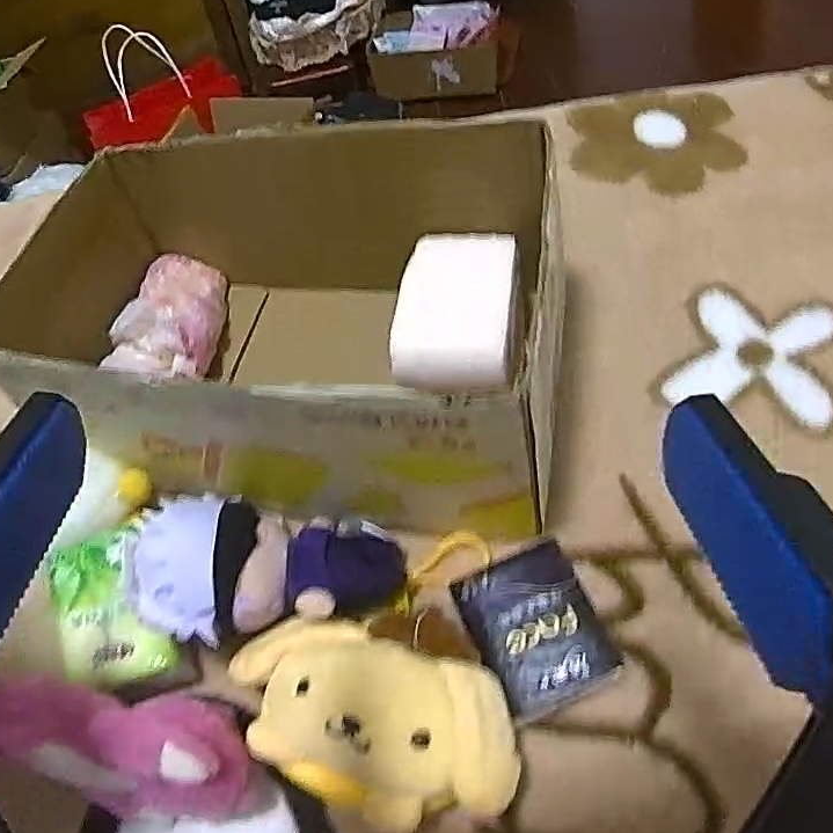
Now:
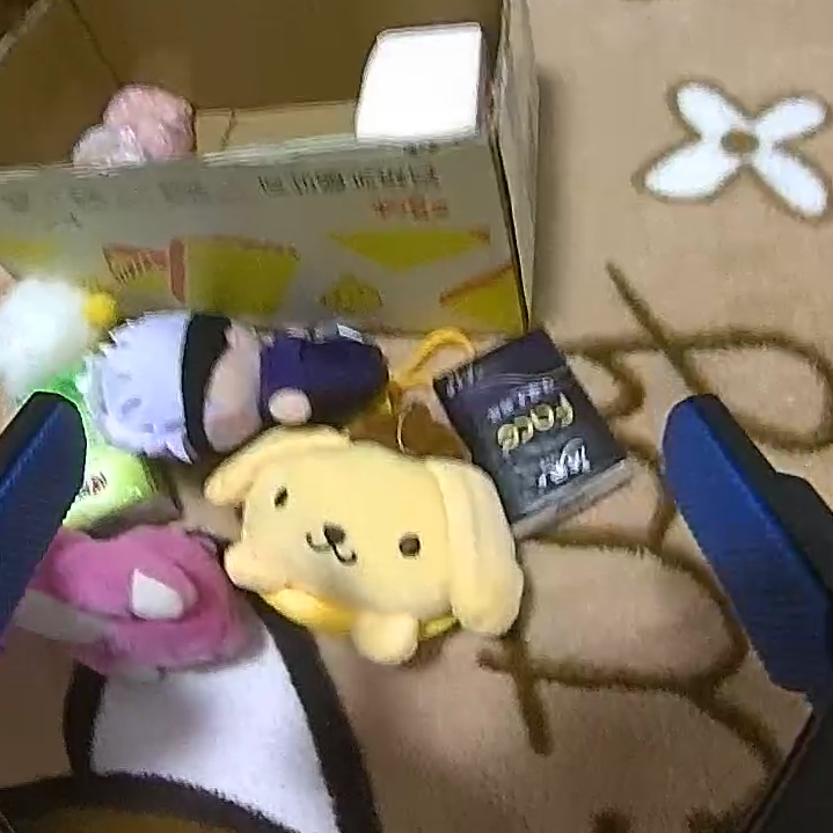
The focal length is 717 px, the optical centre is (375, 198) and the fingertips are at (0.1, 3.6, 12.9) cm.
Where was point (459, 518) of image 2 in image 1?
[466, 715]
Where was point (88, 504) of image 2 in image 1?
[115, 667]
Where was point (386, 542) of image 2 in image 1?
[398, 734]
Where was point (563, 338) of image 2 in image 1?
[573, 546]
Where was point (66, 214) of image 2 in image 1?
[105, 404]
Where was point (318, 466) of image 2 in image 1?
[338, 660]
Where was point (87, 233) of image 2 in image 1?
[125, 420]
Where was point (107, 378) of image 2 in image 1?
[141, 560]
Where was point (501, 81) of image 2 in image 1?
[535, 334]
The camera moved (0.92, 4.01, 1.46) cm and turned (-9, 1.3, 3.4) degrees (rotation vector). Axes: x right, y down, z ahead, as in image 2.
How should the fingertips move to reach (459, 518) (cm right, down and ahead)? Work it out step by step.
Match in image 1: (466, 715)
Lens distortion: too large to triangulate
Depth by eye ≈ 19.6 cm
Right of the camera ≈ 2.5 cm
Down from the camera ≈ 9.5 cm
From the fingertips = (right, down, depth) − fingertips = (2.5, 9.5, 19.6) − (0.1, 3.6, 12.9) = (2.4, 5.9, 6.7) cm
Between the fingers? no
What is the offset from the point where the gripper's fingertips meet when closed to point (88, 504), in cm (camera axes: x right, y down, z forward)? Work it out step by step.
Match in image 1: (115, 667)
Lens distortion: too large to triangulate
Depth by eye ≈ 23.7 cm
Right of the camera ≈ -10.8 cm
Down from the camera ≈ 11.5 cm
From the fingertips = (right, down, depth) − fingertips = (-10.8, 11.5, 23.7) − (0.1, 3.6, 12.9) = (-10.9, 7.9, 10.8) cm
Between the fingers? no
